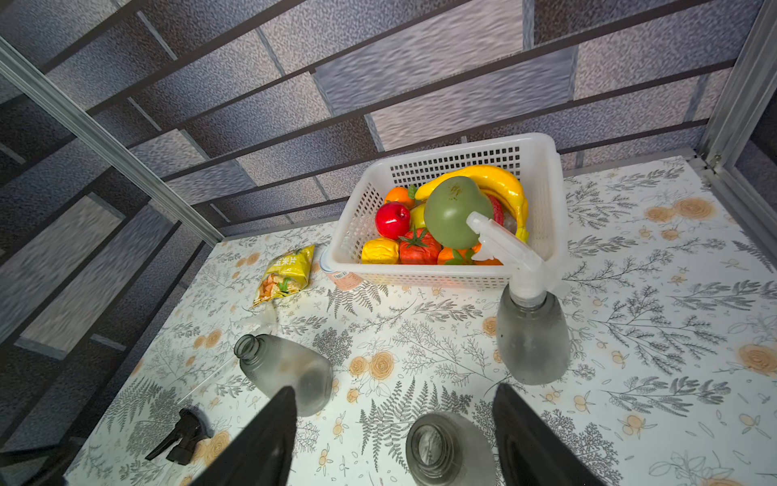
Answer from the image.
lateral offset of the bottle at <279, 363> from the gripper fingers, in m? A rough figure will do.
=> 0.14m to the left, approximately.
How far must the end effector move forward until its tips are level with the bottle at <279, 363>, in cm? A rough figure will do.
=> 18cm forward.
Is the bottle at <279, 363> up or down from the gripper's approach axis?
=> The gripper should go down.
